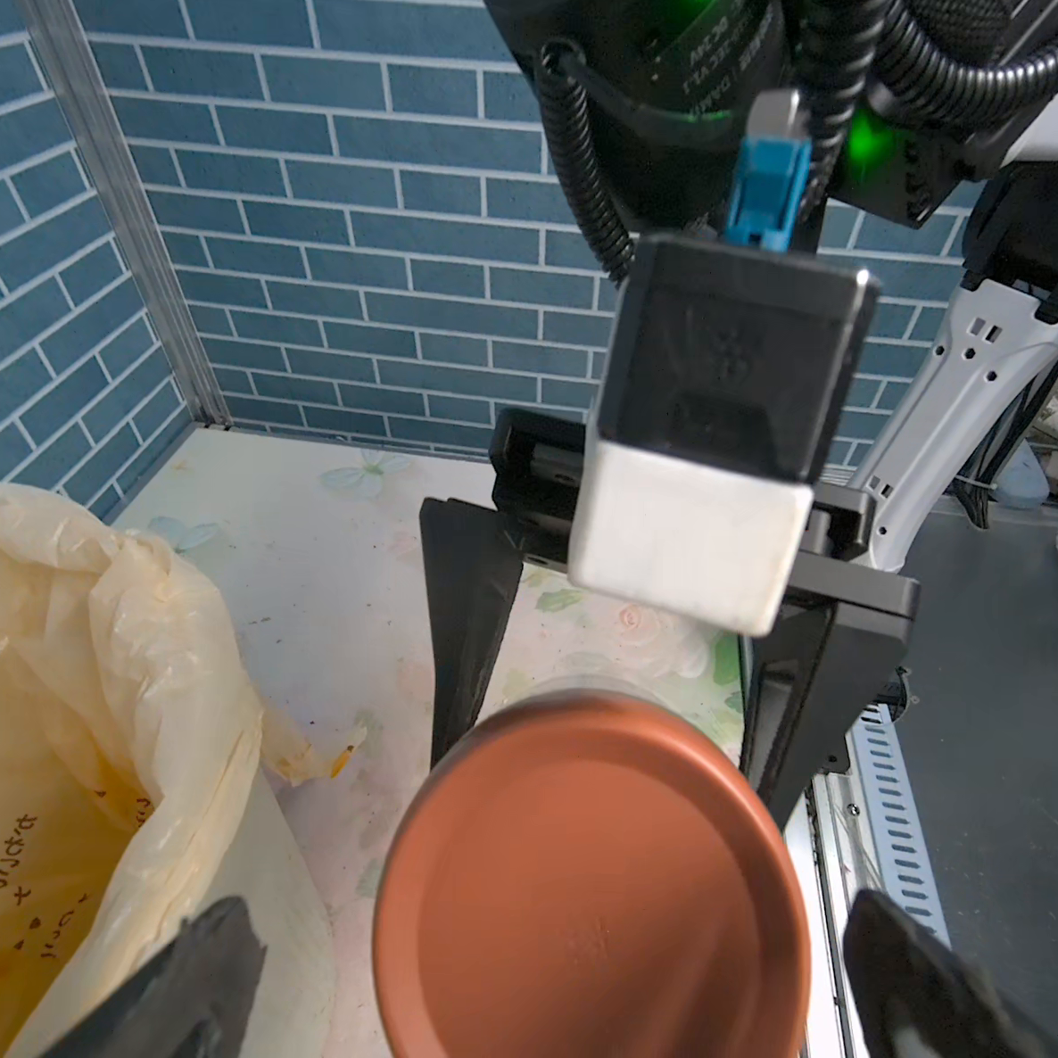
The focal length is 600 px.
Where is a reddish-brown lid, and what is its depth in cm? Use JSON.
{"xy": [593, 907], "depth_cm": 10.1}
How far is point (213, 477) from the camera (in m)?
0.740
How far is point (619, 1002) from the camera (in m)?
0.100
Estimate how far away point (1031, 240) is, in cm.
34.7
